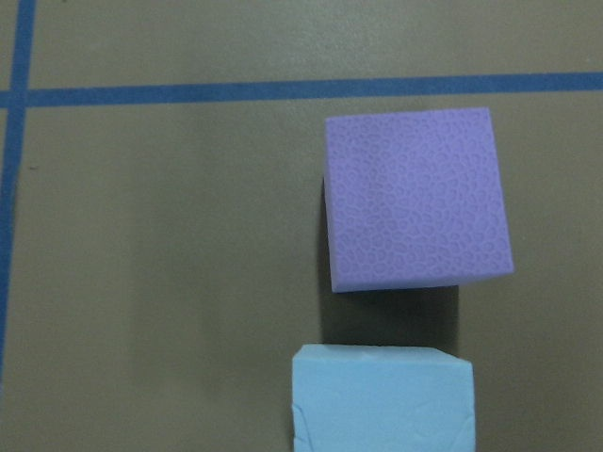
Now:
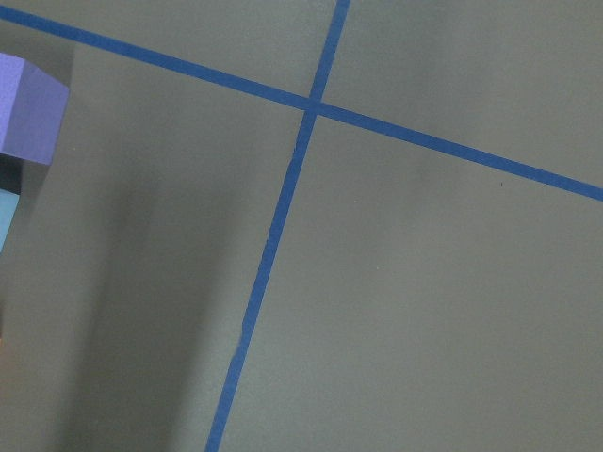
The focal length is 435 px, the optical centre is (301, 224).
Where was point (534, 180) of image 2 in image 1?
out of view
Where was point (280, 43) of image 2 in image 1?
out of view
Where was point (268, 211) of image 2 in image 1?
out of view
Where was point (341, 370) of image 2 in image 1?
out of view
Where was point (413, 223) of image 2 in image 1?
out of view
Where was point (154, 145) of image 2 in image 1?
[597, 202]
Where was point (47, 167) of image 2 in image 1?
[455, 287]
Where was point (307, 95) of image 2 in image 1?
out of view
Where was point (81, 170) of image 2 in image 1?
[508, 276]
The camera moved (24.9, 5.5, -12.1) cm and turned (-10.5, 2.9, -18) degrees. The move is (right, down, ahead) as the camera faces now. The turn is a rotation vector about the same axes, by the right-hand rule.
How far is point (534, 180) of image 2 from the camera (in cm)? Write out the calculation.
Match in image 1: out of view, so can't triangulate
Depth by eye ~ 35.2 cm
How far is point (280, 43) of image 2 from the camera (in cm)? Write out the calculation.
Match in image 1: out of view, so can't triangulate
Depth by eye ~ 34.0 cm
